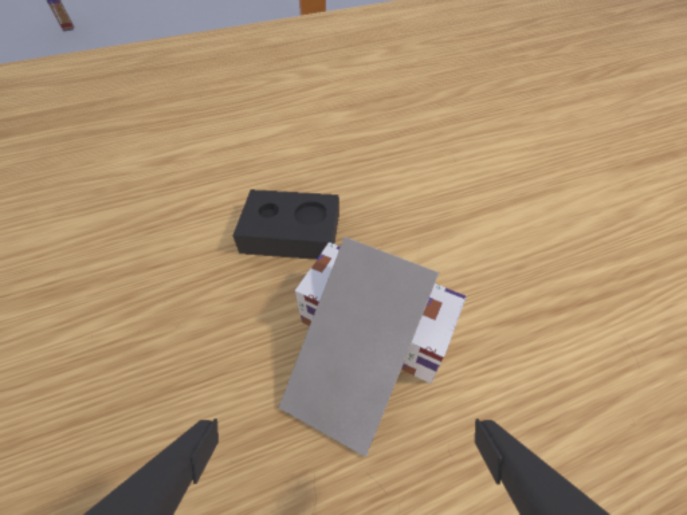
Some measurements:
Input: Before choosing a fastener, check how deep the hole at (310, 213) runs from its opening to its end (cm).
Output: About 0.5 centimetres.
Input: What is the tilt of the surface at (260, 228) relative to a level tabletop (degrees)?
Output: About 0 degrees.
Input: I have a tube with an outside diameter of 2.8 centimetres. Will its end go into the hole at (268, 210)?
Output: Nope.
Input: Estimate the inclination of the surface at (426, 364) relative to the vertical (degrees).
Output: About 0 degrees.
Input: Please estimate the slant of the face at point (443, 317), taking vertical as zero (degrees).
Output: About 90 degrees.
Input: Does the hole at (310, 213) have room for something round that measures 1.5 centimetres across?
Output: Yep.
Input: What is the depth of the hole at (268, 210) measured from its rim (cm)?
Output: About 0.7 centimetres.
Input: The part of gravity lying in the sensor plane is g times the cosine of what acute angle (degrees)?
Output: About 52 degrees.
